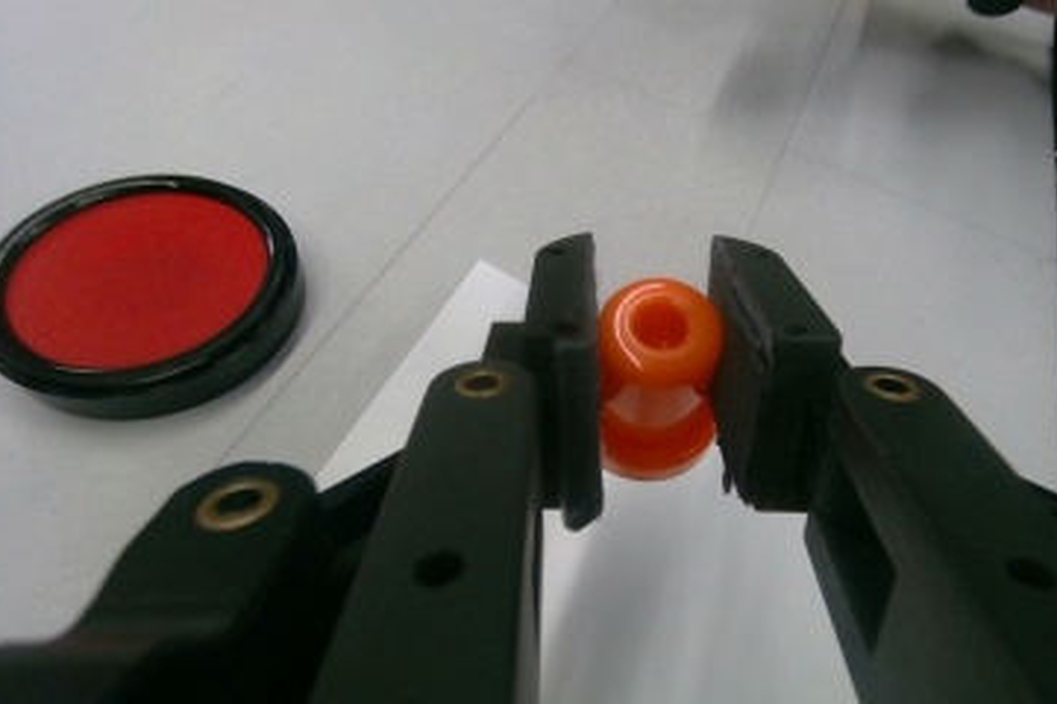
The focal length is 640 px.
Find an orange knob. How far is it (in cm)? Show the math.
Pixel: (662, 338)
Edge pixels: (660, 280), (660, 476)
Size in the image = 476 - 280 = 196 px
Physical size: about 3.2 cm
Distance = focal length * physical size / size in the image = 640 * 3.2 / 196 = 10.4 cm
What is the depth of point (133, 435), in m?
0.145
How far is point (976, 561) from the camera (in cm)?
5.1
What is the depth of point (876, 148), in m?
0.254
